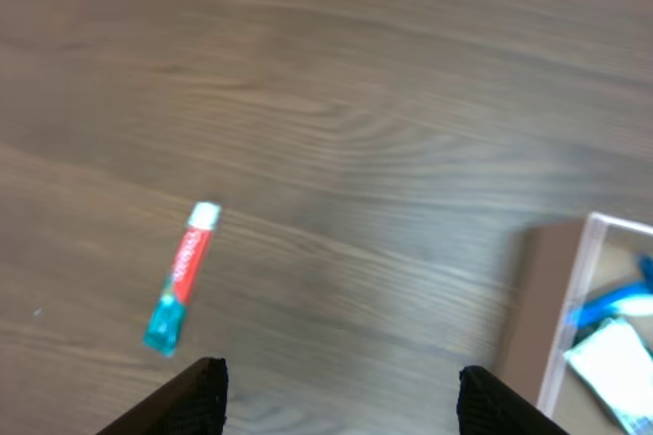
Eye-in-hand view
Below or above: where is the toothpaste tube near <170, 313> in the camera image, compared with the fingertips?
above
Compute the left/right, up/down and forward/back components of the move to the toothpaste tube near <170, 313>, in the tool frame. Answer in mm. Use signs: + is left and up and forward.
(+158, -173, +254)
